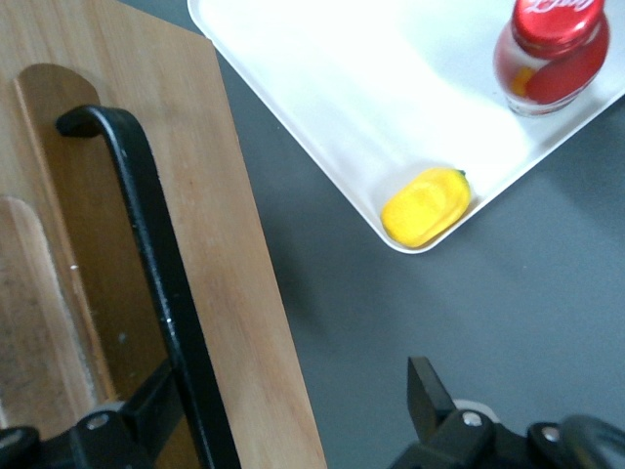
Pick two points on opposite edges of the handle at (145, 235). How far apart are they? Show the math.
Physical size ≈ 12.0 cm
Edges: (90, 106), (233, 439)
Size in the image = √((233 − 90)² + (439 − 106)²) = 362 px
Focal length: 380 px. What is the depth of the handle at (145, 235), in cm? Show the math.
Distance from the camera = focal length × physical size / size in the image = 380 × 12.0 / 362 = 12.6 cm
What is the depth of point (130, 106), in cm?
15.9
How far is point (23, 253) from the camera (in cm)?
12.2
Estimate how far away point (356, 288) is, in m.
0.397
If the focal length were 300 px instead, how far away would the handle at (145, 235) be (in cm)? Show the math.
Distance from the camera = focal length × physical size / size in the image = 300 × 12.0 / 362 = 9.9 cm
